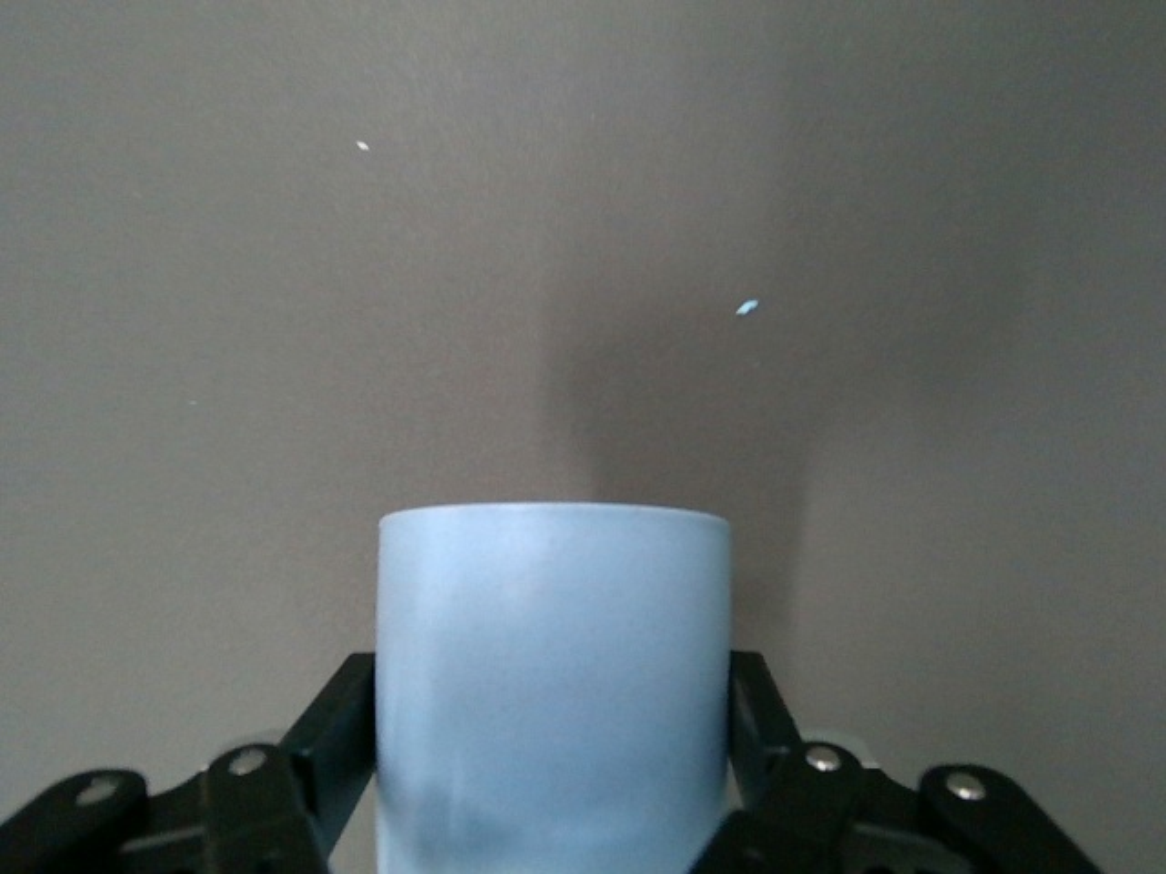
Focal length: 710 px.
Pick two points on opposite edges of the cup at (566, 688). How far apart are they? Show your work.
True span ≈ 6.4 cm
Edges: (378, 688), (726, 688)
Apparent span = 726 - 378 = 348 px
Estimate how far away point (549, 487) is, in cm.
26.3
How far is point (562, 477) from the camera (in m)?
0.26
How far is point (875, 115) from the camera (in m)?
0.25
